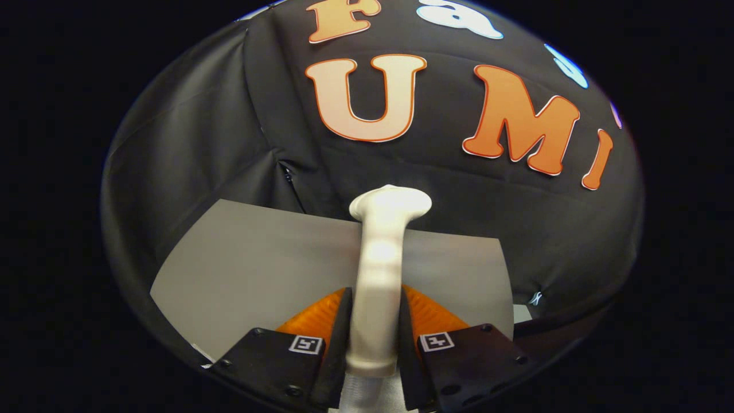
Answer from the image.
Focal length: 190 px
Q: distance between the grey sheet located at (258, 270) and the steamer located at (381, 270)?
1: 0.223 meters
2: 0.155 meters
3: 0.107 meters
Answer:
2
Distance of the small square marker located at (305, 343) from the lens?
1: 0.118 meters
2: 0.084 meters
3: 0.060 meters
4: 0.042 meters
Answer:
3
Depth of the grey sheet located at (258, 270) from the viewer?
1: 0.188 meters
2: 0.095 meters
3: 0.048 meters
Answer:
1
What depth does the camera see the surface at (434, 326) at?
1: 0.081 meters
2: 0.150 meters
Answer:
1
How far away from the viewer does the steamer located at (381, 270) sit?
1: 0.308 meters
2: 0.139 meters
3: 0.207 meters
4: 0.460 meters
Answer:
2
Compute the depth of the surface at (303, 248) in camera coordinates.
1: 0.363 meters
2: 0.218 meters
3: 0.131 meters
Answer:
2
